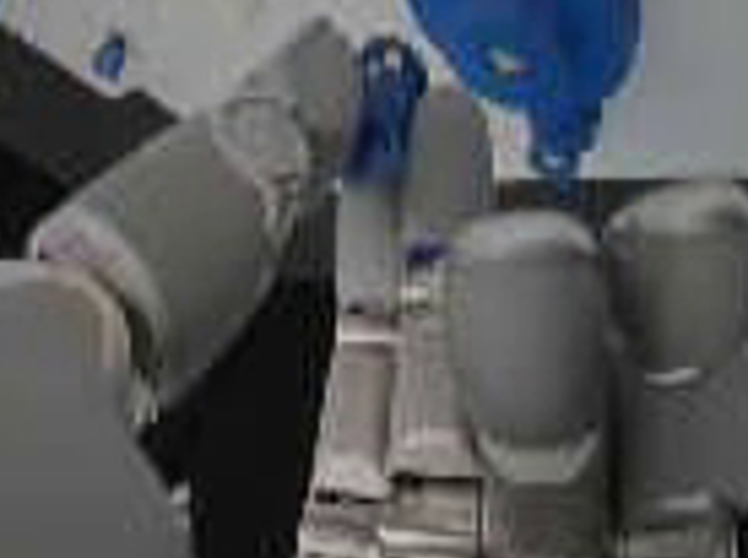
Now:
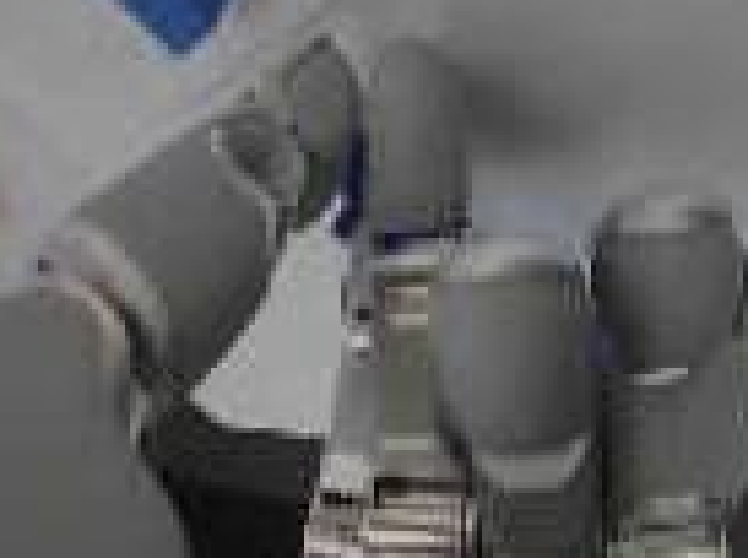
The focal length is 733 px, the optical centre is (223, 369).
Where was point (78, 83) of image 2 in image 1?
out of view
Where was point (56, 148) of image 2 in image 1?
out of view
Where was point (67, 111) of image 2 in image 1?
out of view
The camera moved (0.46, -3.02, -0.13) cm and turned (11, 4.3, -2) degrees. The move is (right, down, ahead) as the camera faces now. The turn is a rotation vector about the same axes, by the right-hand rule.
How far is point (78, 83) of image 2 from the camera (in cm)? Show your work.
Same point in image 1: out of view, so can't triangulate
Depth by eye ≈ 18.5 cm
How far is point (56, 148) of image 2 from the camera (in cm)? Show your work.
Same point in image 1: out of view, so can't triangulate
Depth by eye ≈ 21.9 cm
